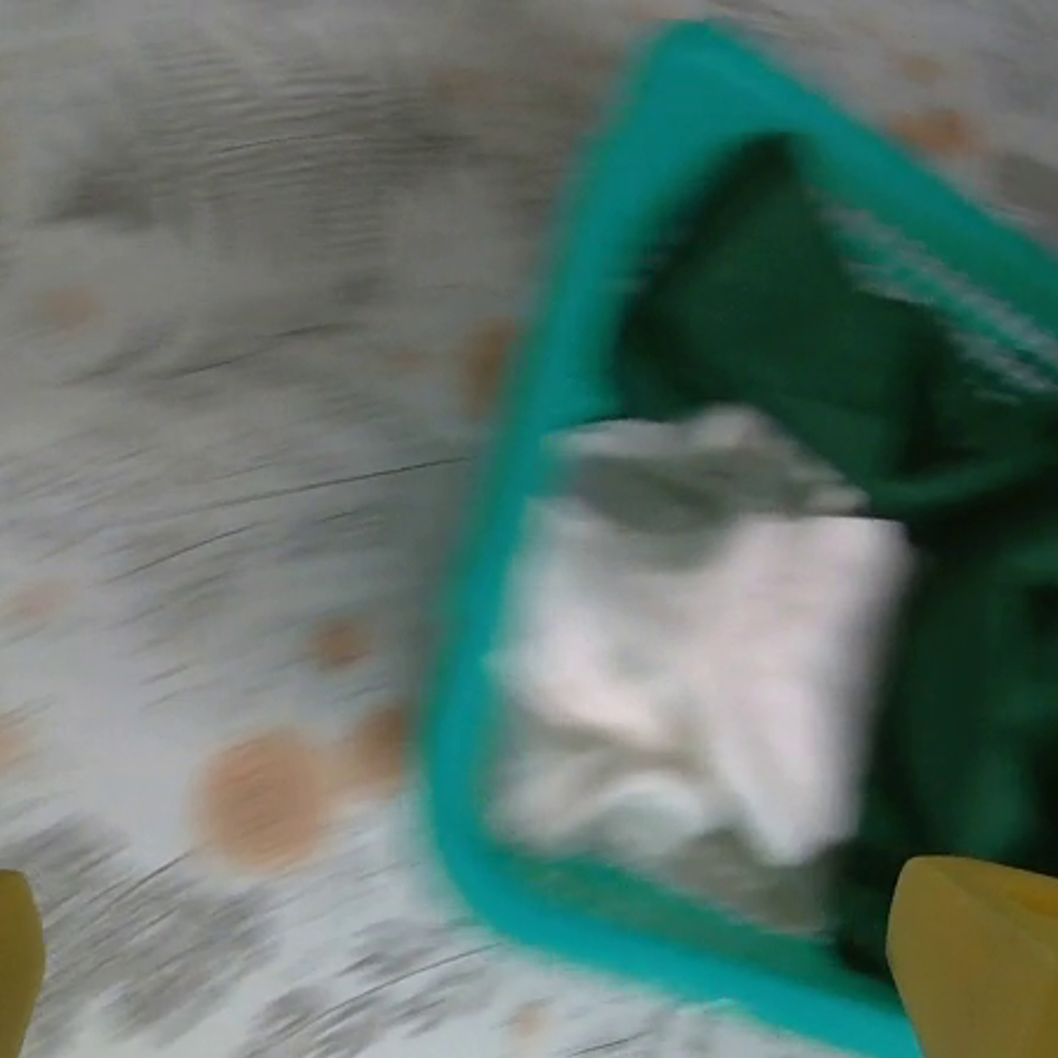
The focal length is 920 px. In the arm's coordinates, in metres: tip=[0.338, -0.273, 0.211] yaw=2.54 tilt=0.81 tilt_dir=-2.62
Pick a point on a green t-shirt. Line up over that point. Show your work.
Green t-shirt: at (1030, 641)
Where the gripper would land: (185, 846)
Offset right in the image ~ 0.232 m
Offset up in the image ~ 0.056 m
Image right, in the arm's axes = (cos(yaw), sin(yaw)) = (cos(2.54), sin(2.54)) = (-0.824, 0.566)
Image up, in the arm's axes = (-sin(yaw), cos(yaw)) = (-0.566, -0.824)
Move = offset right * image right + offset up * image up = 0.232 * (-0.824, 0.566) + 0.056 * (-0.566, -0.824) = (-0.223, 0.085) m
Target = tip + move = (0.338, -0.273) + (-0.223, 0.085) = (0.115, -0.188) m
Length of the move = sqrt((-0.223)**2 + 0.085**2) = 0.239 m
Already lined up (within 0.02 m)? 0.239 >= 0.02, so no
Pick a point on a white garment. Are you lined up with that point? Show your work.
White garment: at (723, 664)
Where the gripper would land: (185, 846)
Offset right in the image ~ 0.135 m
Offset up in the image ~ 0.049 m
Image right, in the arm's axes = (cos(yaw), sin(yaw)) = (cos(2.54), sin(2.54)) = (-0.824, 0.566)
Image up, in the arm's axes = (-sin(yaw), cos(yaw)) = (-0.566, -0.824)
Move = offset right * image right + offset up * image up = 0.135 * (-0.824, 0.566) + 0.049 * (-0.566, -0.824) = (-0.139, 0.036) m
Target = tip + move = (0.338, -0.273) + (-0.139, 0.036) = (0.199, -0.237) m
Length of the move = sqrt((-0.139)**2 + 0.036**2) = 0.144 m
Lined up (within 0.02 m)? 0.144 >= 0.02, so no
